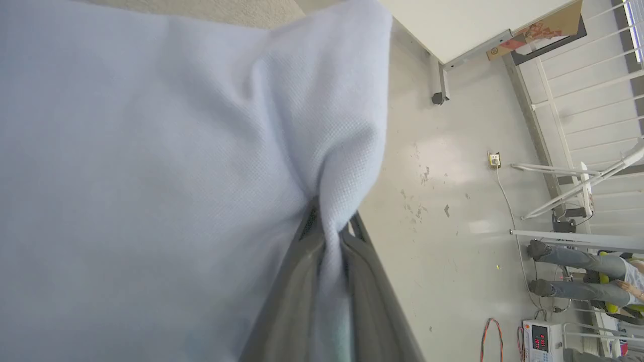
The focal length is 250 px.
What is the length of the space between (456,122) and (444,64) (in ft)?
1.07

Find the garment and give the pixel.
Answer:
(151,175)

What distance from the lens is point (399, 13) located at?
2.765 ft

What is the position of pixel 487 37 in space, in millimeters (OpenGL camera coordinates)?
(615, 528, -889)

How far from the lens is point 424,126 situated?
3.372ft

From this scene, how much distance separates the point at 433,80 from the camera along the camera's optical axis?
3.812 feet

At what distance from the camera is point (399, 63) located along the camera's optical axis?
39.90 inches

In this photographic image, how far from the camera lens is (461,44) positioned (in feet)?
3.06

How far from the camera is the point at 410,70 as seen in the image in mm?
1058

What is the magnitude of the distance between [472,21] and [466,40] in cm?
8.5

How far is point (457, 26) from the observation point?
862 mm

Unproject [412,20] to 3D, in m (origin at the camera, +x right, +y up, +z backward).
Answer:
(0.323, 0.565, -0.859)

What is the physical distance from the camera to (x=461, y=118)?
1.29 metres
